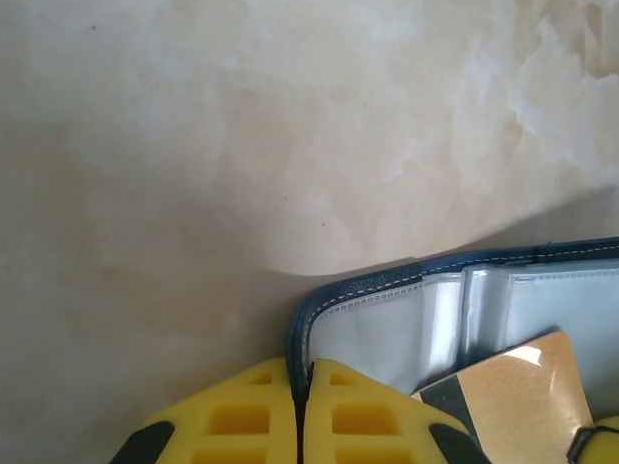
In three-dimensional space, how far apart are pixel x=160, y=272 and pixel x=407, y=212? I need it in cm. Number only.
6
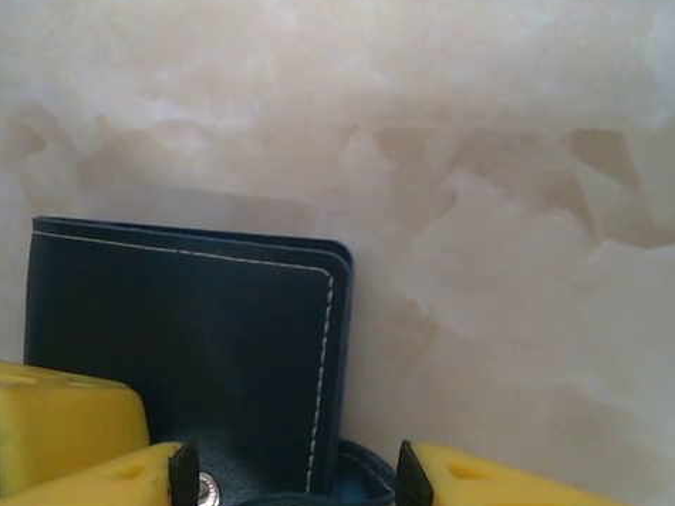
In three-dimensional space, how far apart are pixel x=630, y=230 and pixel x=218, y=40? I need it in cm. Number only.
9
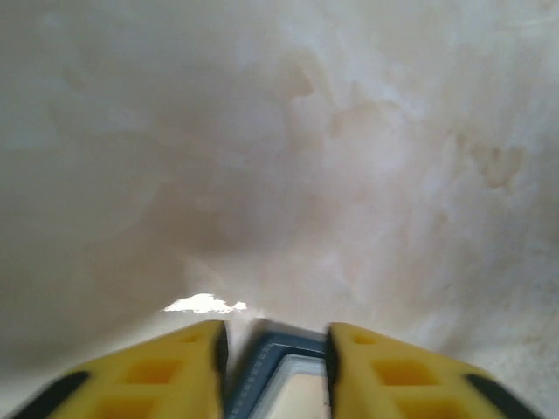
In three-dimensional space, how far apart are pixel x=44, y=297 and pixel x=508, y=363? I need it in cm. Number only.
37
